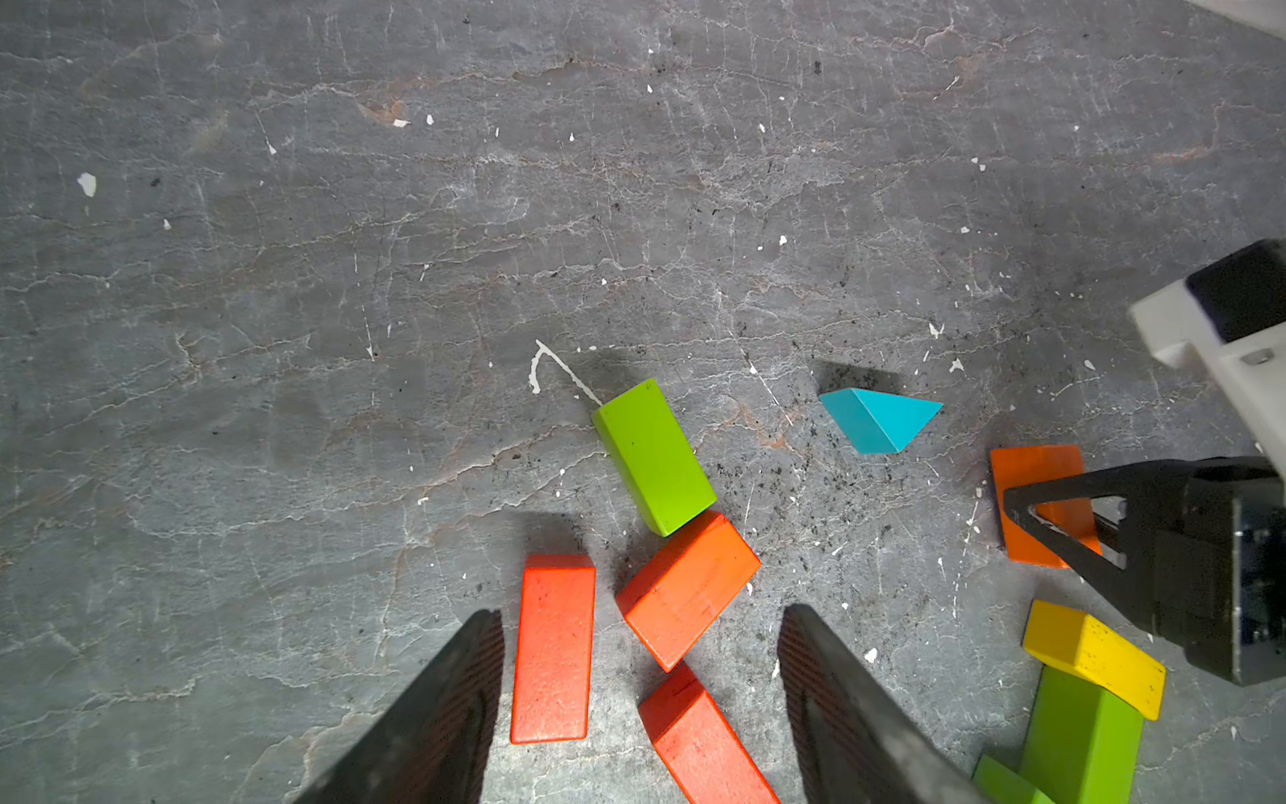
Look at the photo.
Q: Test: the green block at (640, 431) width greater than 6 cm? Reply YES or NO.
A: NO
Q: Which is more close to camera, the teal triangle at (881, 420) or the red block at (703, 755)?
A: The red block
